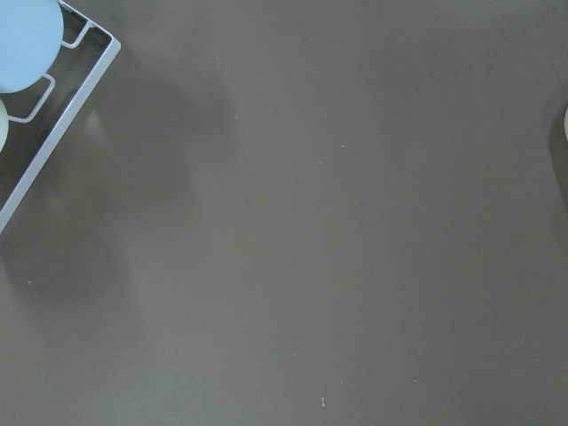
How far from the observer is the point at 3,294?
0.35 meters

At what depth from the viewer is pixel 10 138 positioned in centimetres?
34.5

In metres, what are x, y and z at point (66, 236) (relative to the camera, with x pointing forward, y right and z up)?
(0.344, -0.182, -0.018)

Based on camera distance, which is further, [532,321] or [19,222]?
[19,222]

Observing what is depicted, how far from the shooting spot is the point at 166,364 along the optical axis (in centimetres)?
33.9

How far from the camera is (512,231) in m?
0.33

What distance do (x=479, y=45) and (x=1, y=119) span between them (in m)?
0.36

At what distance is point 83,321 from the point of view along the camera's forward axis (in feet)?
1.13

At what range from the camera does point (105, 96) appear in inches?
13.52

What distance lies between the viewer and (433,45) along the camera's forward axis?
33.0 centimetres

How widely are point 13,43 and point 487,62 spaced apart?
0.34 metres

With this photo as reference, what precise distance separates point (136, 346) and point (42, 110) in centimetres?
21.2

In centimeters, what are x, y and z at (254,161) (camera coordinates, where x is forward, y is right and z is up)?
(33.7, -2.5, 4.4)

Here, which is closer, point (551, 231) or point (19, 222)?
point (551, 231)

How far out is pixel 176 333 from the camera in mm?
339

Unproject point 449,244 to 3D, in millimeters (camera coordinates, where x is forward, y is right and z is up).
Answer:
(328, 131, -23)

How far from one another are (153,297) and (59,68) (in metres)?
0.21

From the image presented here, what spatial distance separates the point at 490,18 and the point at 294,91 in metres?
0.17

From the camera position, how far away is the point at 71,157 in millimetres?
344

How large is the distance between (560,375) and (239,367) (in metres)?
0.26
